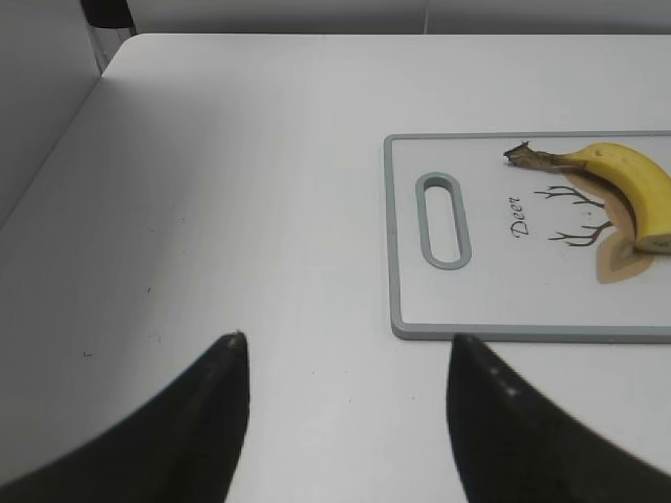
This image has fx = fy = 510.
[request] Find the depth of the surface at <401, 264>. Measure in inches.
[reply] 16.3 inches
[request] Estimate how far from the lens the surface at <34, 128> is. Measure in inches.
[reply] 19.7 inches
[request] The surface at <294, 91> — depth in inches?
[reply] 22.9 inches
